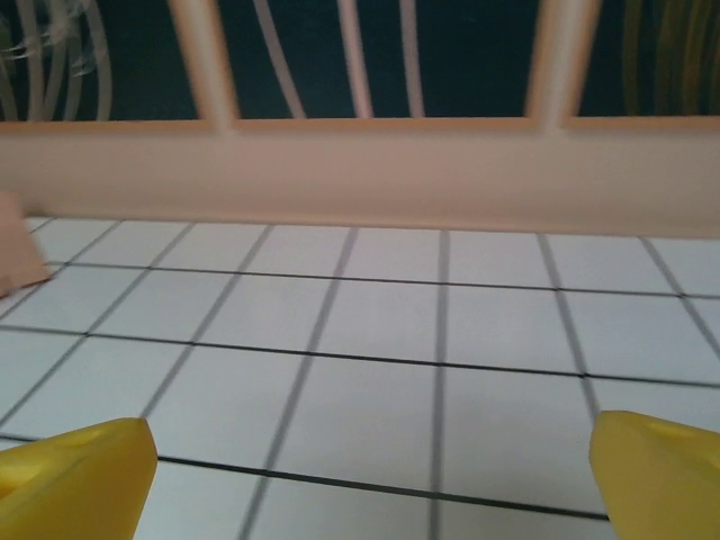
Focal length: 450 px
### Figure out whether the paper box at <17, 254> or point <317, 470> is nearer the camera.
point <317, 470>

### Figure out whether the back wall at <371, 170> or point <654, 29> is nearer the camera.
point <654, 29>

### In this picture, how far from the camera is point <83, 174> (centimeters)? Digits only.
57.2

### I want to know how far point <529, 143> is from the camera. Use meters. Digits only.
0.450

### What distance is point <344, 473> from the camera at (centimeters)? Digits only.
26.3

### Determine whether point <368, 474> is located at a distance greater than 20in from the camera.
no

